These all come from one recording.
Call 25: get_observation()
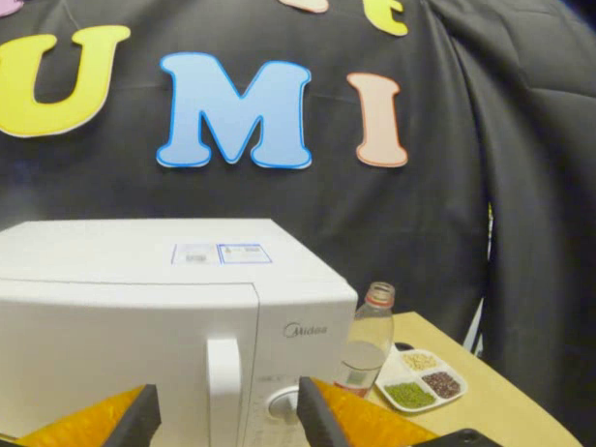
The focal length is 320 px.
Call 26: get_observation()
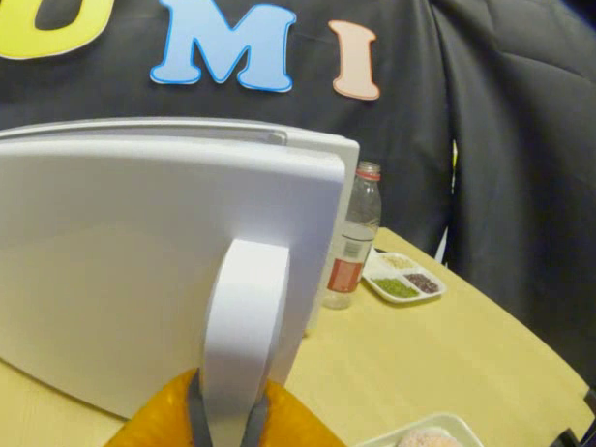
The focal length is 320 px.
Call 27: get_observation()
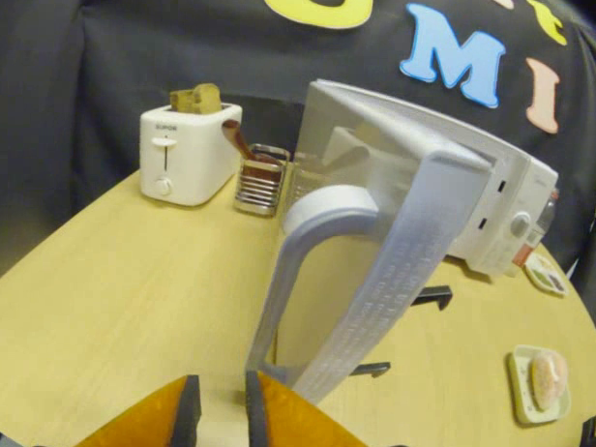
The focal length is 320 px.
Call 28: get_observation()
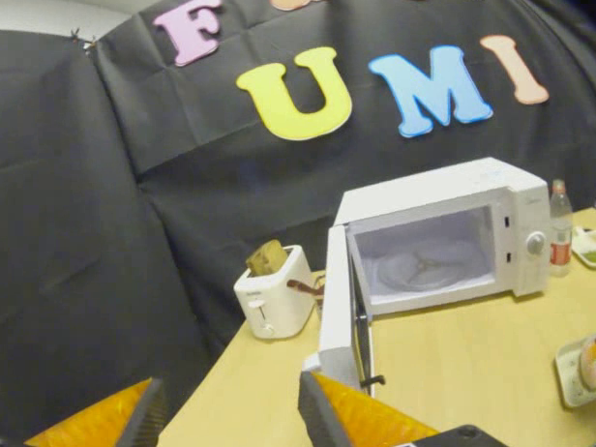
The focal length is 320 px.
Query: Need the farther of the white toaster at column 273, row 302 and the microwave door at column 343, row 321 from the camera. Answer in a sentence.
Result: That would be the white toaster.
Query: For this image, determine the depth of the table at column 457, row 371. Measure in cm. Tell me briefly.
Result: Approximately 43.8 cm.
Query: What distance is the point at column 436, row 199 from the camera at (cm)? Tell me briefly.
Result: About 55.9 cm.
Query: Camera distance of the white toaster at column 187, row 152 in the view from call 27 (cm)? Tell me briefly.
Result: 44.9 cm or so.
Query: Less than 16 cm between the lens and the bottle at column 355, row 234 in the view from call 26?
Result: no
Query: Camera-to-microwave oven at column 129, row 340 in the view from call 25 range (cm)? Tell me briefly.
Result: Maybe 17.5 cm.
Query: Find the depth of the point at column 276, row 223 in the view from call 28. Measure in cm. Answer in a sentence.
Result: The depth is 107.5 cm.
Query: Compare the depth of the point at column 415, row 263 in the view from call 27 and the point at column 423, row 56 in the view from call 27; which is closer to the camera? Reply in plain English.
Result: The point at column 415, row 263 in the view from call 27, it seems.
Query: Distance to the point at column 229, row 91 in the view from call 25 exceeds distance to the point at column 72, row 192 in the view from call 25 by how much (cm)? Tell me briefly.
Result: About 11.7 cm.
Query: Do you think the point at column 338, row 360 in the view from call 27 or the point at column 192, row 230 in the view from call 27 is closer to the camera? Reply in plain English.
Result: Should be the point at column 338, row 360 in the view from call 27.
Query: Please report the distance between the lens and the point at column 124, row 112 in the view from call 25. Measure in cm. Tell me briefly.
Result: About 56.3 cm from the camera.
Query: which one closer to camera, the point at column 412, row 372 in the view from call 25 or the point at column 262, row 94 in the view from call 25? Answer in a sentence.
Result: The point at column 412, row 372 in the view from call 25 sits closer.
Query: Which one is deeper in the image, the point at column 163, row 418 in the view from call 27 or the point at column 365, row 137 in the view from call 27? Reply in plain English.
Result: Farther: the point at column 365, row 137 in the view from call 27
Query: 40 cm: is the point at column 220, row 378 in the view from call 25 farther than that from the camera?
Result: no
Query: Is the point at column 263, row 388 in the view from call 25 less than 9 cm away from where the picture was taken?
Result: no
